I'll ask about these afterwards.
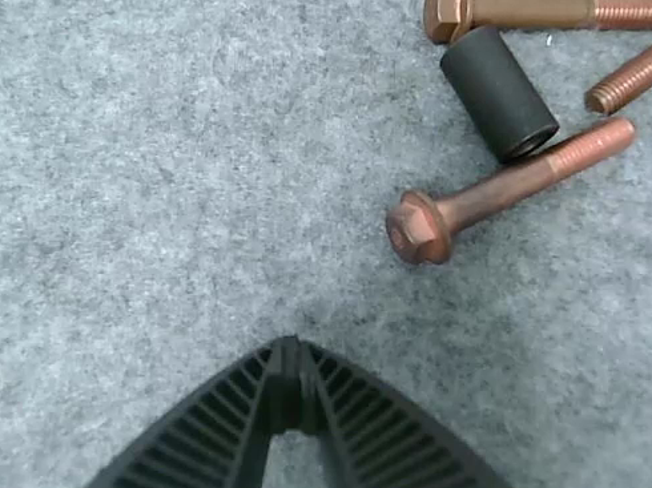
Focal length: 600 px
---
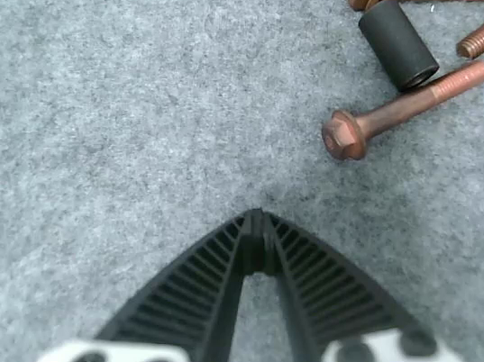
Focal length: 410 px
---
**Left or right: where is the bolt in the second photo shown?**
right

